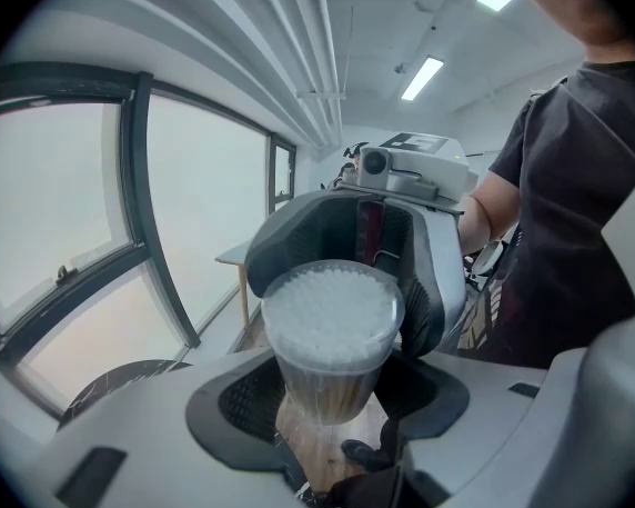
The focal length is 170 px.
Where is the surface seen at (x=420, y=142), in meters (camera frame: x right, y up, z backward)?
(0.087, 0.098, -0.117)

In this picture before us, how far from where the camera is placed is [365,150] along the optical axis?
4.56 inches

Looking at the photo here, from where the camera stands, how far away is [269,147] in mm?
1849

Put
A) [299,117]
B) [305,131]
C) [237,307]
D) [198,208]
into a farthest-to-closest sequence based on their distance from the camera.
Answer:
[305,131]
[299,117]
[237,307]
[198,208]

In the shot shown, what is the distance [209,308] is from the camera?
1289mm

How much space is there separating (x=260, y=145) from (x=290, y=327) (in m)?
2.182

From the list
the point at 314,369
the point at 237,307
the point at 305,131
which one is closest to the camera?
the point at 314,369

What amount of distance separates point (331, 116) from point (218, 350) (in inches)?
105.56

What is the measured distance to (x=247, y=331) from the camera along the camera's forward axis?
126.7 centimetres

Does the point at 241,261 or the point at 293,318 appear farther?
the point at 241,261

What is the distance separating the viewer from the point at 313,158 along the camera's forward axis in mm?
2941

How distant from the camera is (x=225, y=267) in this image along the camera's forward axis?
1.492m

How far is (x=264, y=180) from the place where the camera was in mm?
1990

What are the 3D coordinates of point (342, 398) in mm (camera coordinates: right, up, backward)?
(12, -73, -68)

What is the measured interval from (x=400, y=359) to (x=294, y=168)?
3140 mm

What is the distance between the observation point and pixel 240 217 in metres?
1.627

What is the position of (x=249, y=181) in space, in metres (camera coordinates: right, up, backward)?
(-0.727, 0.773, -1.671)

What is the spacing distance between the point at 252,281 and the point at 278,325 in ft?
0.072

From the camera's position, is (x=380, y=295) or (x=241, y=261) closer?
(x=380, y=295)

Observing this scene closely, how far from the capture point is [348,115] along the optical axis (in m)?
2.873

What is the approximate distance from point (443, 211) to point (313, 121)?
8.348ft

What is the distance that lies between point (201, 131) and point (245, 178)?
0.688 meters

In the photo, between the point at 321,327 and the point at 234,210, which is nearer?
the point at 321,327
